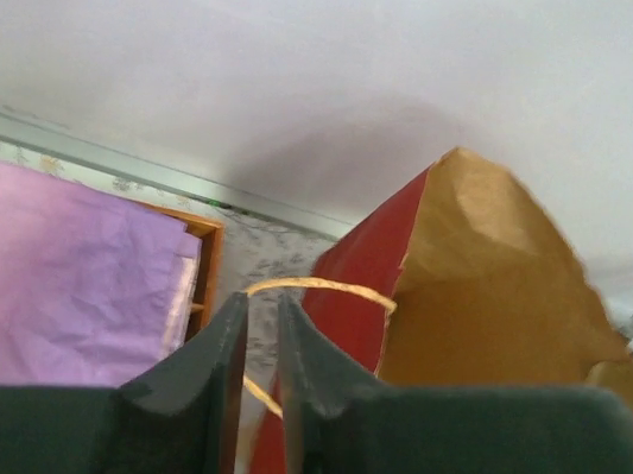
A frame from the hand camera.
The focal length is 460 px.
- Would the centre of the photo get closer to the wooden tray located at (206, 228) if the wooden tray located at (206, 228) were nudged slightly rightward? Format: JSON
- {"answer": "yes"}
- Dragging the wooden tray located at (206, 228) to the right in the image: toward the centre or away from the centre? Format: JSON
- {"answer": "toward the centre"}
- If x were measured rightward from the left edge, which of the purple cloth located at (32, 276) and the image centre would have the higher x, the object or the centre? Format: JSON
- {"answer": "the centre"}
